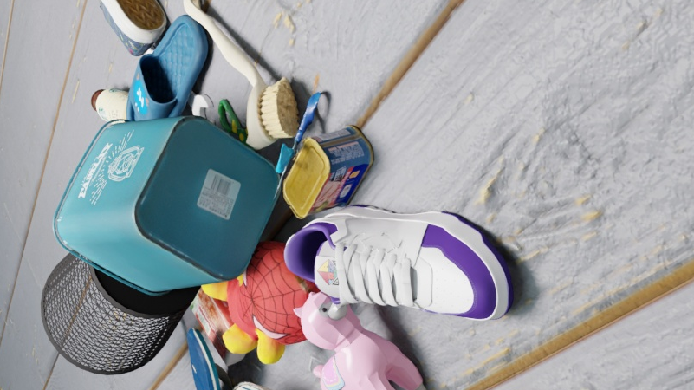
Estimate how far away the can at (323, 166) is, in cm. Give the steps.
Edges: (282, 185), (374, 156)
Actual size parallel to the image plane ≈ 10.1 cm
Size in pixels = √((374 - 282)² + (185 - 156)²) = 96 px
Focal length ≈ 800 px
Depth = focal length · actual size / size in pixels = 800 · 10.1 / 96 = 84.2 cm
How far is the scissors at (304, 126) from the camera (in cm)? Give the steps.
Edges: (324, 92), (278, 188)
Actual size parallel to the image plane ≈ 11.6 cm
Size in pixels = √((324 - 278)² + (188 - 92)²) = 106 px
Depth = focal length · actual size / size in pixels = 800 · 11.6 / 106 = 87.5 cm
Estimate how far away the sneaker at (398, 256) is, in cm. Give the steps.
Edges: (285, 245), (509, 272)
Actual size parallel to the image plane ≈ 21.5 cm
Size in pixels = √((509 - 285)² + (272 - 245)²) = 226 px
Depth = focal length · actual size / size in pixels = 800 · 21.5 / 226 = 76.1 cm
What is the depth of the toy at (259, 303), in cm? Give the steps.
Edges: (224, 348), (313, 283)
Actual size parallel to the image plane ≈ 13.3 cm
Size in pixels = √((313 - 224)² + (348 - 283)²) = 110 px
Depth = focal length · actual size / size in pixels = 800 · 13.3 / 110 = 96.7 cm
